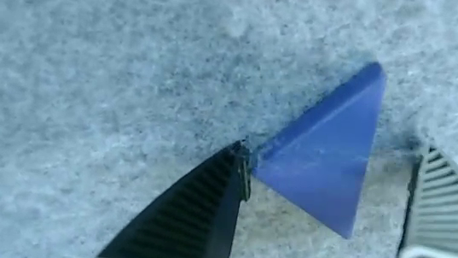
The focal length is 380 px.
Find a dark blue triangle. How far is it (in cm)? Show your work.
Location: (313, 162)
Opposite edges: (280, 132), (369, 152)
Size in pixels = √((369 − 280)² + (152 − 132)²) = 91 px
Actual size ≈ 2.5 cm
Distance from the camera = focal length × actual size ÷ size in pixels = 380 × 2.5 ÷ 91 = 10.4 cm
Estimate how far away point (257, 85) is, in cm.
9.3
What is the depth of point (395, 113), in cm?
10.3
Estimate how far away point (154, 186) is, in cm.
11.0
